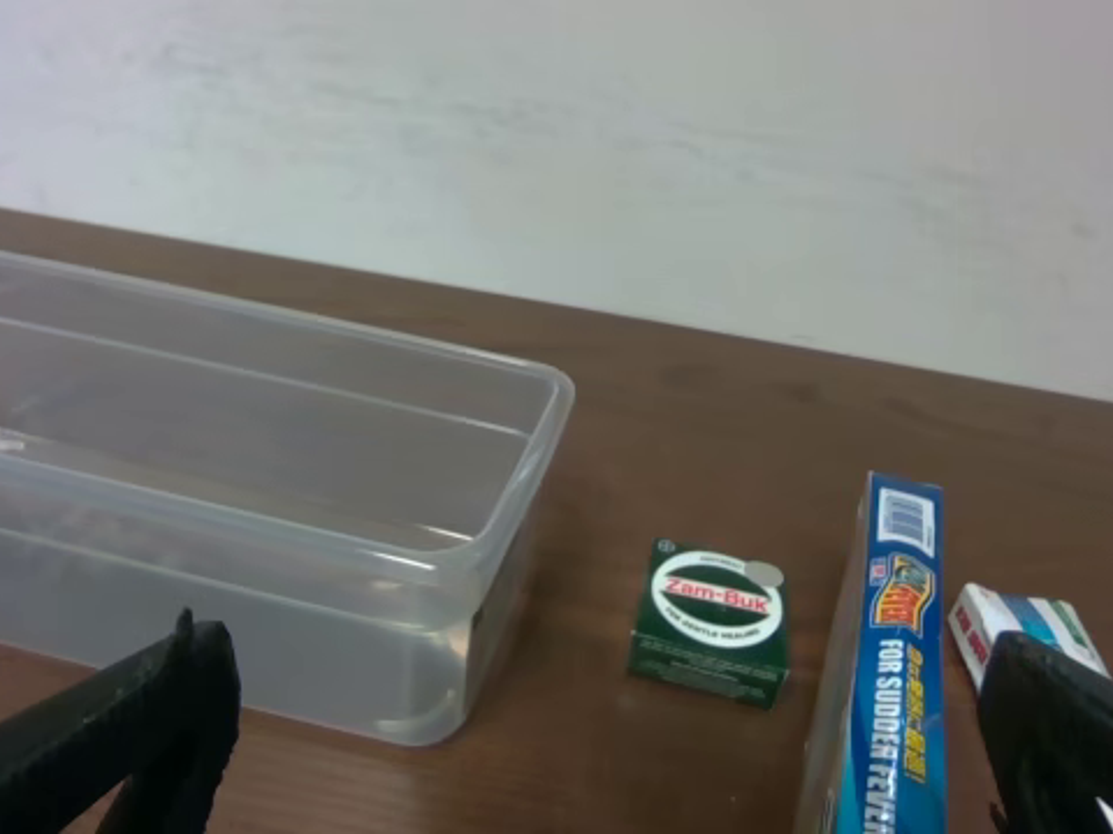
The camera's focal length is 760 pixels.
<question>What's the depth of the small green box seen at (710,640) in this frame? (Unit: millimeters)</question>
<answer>296</answer>
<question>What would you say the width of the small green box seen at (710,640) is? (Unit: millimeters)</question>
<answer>60</answer>
